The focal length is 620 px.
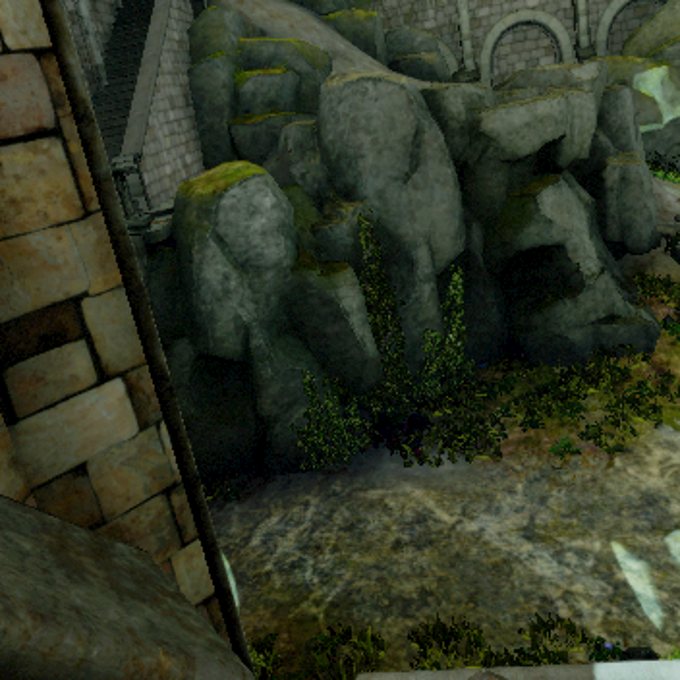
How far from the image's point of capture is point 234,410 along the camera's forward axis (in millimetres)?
13909

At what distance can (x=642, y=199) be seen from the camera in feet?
58.3

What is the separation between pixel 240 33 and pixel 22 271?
63.3 ft

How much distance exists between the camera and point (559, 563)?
1107 cm

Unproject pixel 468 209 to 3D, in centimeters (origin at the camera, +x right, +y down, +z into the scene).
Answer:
(330, -346, 1601)

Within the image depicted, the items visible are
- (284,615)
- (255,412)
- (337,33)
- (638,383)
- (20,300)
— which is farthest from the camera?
(337,33)

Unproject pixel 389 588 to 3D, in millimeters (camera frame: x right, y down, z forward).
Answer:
(777, 4069, 10891)

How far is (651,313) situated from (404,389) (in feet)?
22.7

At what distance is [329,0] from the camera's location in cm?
2330

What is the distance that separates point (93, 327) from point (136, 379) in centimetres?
43

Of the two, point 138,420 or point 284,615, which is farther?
point 284,615

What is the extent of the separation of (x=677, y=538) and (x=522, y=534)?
8.15 feet

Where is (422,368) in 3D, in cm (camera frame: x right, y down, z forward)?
(205, 63, 1613)

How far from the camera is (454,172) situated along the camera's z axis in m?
15.1

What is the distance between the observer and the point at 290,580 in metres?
11.4

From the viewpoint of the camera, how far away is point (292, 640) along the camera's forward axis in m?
10.0

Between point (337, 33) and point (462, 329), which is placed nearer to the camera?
point (462, 329)

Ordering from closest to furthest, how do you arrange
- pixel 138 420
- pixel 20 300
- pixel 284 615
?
pixel 20 300 → pixel 138 420 → pixel 284 615

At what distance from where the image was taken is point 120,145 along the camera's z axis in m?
15.8

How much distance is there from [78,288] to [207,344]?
984 centimetres

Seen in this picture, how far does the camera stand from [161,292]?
13.0 m

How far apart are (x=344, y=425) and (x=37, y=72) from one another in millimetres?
12190

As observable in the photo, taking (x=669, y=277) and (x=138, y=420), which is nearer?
(x=138, y=420)
